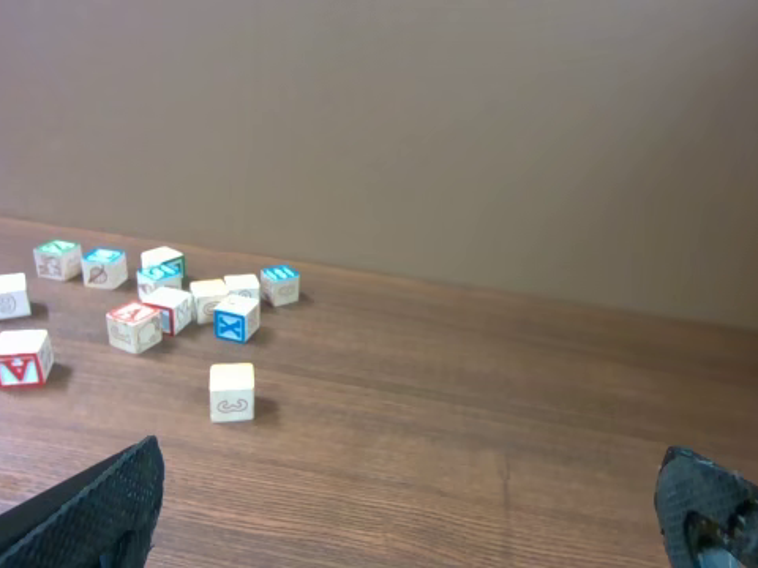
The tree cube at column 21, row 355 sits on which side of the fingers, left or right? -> Left.
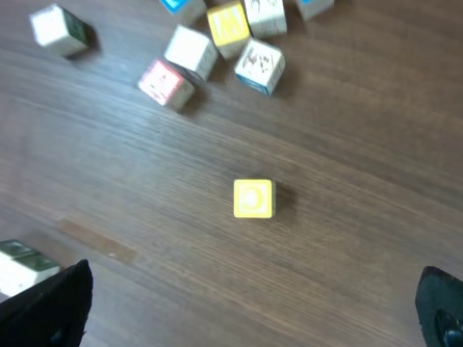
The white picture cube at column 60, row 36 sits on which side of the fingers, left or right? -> Left.
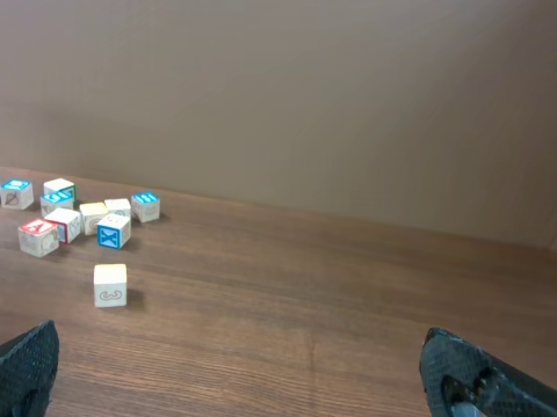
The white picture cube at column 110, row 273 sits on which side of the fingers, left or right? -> Left.
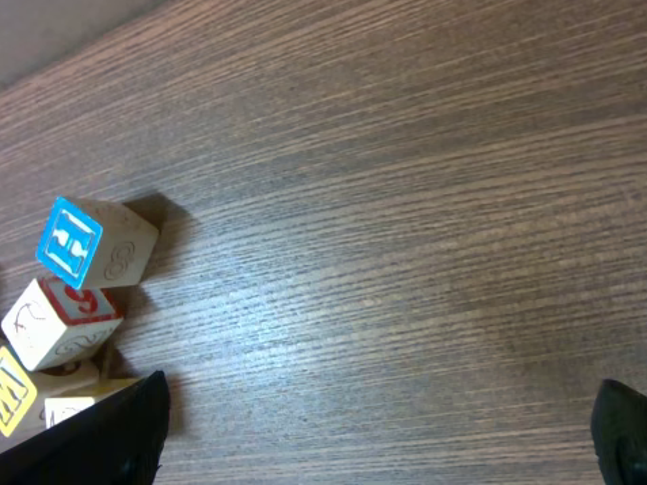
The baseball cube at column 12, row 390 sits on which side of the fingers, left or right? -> Left.
